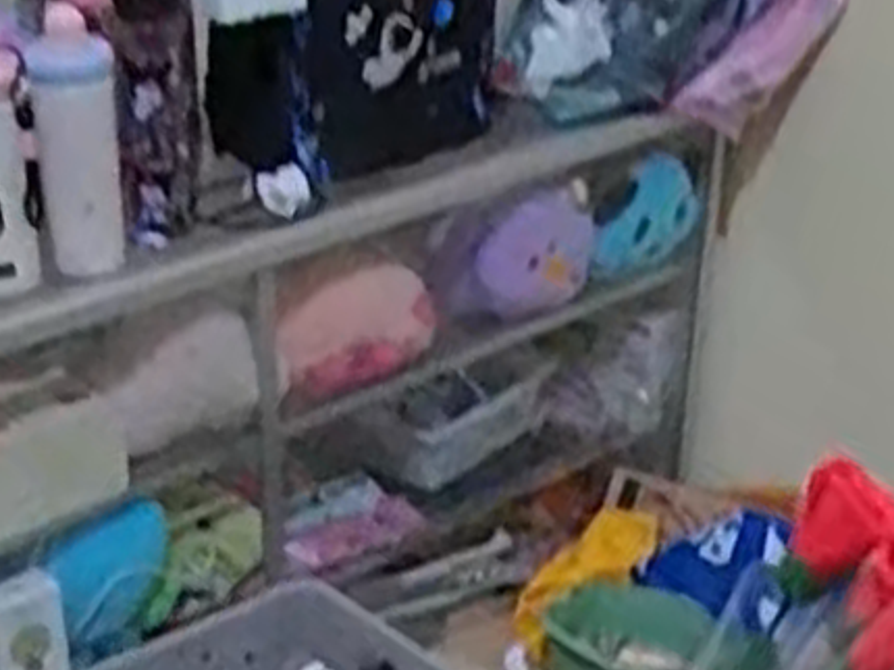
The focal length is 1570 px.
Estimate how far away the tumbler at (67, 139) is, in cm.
143.9
